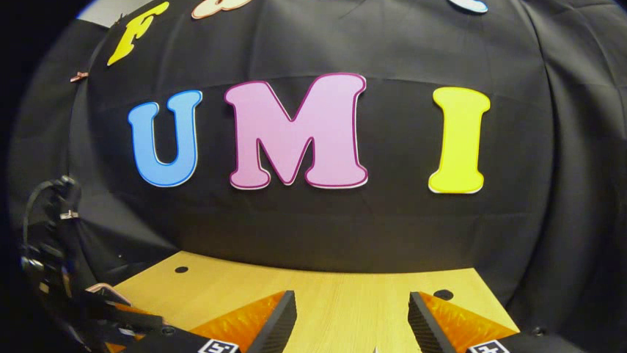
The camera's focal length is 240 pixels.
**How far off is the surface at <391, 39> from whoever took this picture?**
46.7 centimeters.

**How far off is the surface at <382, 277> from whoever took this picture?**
61.0 centimeters.

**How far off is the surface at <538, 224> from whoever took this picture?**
46.3 centimeters.

